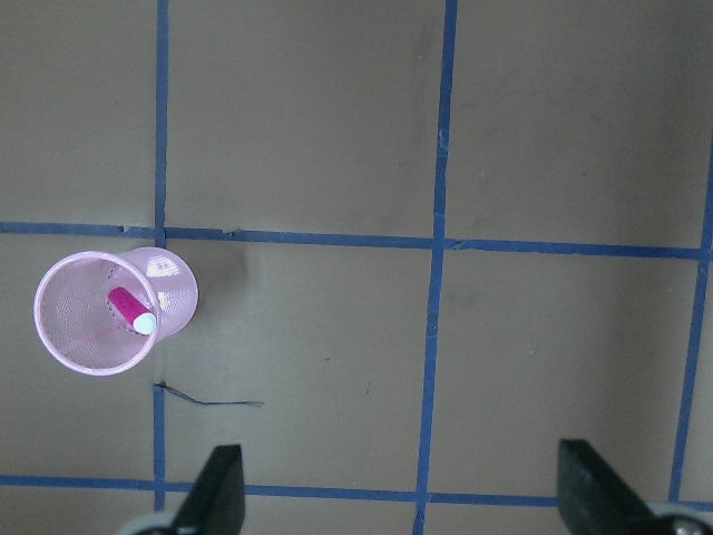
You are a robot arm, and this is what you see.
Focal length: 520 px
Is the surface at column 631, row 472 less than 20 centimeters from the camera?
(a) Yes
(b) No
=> b
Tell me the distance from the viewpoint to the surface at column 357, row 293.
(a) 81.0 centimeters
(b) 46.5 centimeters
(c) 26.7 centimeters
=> b
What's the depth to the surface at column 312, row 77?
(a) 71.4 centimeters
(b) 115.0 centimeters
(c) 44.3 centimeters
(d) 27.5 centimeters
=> c
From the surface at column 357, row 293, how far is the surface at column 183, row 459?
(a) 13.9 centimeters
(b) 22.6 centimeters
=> b
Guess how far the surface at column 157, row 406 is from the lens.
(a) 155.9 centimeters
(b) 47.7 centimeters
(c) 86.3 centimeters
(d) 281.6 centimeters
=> b
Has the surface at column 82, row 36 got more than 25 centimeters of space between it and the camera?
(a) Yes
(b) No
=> a
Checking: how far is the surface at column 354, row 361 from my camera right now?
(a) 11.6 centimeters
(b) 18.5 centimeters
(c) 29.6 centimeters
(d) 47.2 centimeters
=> d
